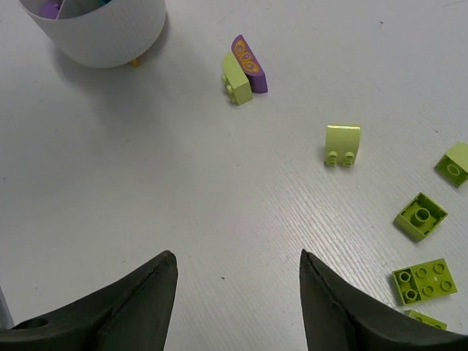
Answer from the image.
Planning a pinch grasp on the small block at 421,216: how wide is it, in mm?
38 millimetres
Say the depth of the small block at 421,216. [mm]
344 millimetres
